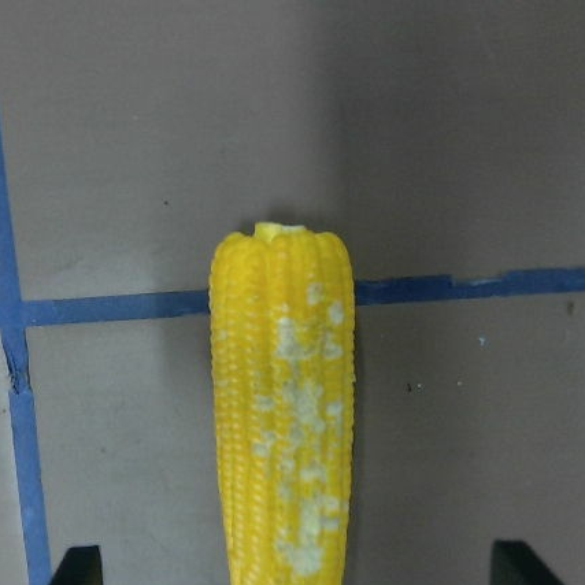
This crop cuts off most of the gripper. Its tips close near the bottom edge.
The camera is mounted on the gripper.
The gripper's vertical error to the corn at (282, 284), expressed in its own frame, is 6.7 centimeters up.
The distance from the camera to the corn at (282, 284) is 20.4 centimeters.
